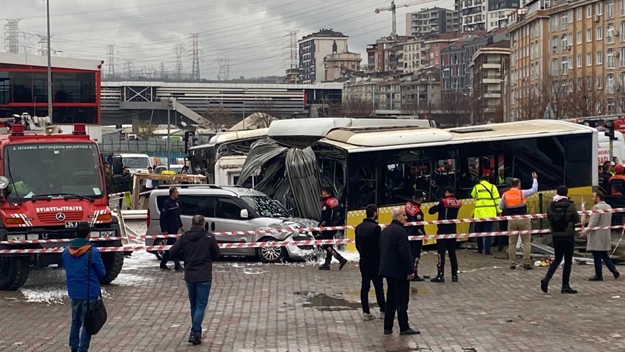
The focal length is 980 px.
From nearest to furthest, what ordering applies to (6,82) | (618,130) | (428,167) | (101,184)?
1. (101,184)
2. (428,167)
3. (618,130)
4. (6,82)

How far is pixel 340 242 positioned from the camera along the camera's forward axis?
19.8m

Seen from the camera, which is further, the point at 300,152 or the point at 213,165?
the point at 213,165

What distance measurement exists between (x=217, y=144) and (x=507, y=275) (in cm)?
1560

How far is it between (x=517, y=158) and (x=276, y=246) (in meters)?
6.64

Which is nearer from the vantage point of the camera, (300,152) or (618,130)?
(300,152)

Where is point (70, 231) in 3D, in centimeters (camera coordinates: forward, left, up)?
(1733, 426, -98)

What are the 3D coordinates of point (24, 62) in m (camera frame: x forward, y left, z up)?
(62.38, 18.26, 7.20)

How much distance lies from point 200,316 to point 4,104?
50.5 metres

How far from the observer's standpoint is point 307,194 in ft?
77.2

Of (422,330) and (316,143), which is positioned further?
(316,143)

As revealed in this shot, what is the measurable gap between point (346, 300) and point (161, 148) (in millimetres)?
56534

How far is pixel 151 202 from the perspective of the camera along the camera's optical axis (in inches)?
867

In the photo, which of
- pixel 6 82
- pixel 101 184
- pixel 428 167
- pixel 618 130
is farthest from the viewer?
pixel 6 82

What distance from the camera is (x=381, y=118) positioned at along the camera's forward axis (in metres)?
29.7

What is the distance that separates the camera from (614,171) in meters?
24.0

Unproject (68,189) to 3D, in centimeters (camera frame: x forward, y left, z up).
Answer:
(1778, 442, -24)

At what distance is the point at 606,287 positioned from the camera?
16781 millimetres

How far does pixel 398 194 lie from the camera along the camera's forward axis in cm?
2253

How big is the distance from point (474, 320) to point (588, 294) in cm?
310

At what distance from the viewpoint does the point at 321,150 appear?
23.4m

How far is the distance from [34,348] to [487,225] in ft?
39.2

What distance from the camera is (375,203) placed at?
22.3 m
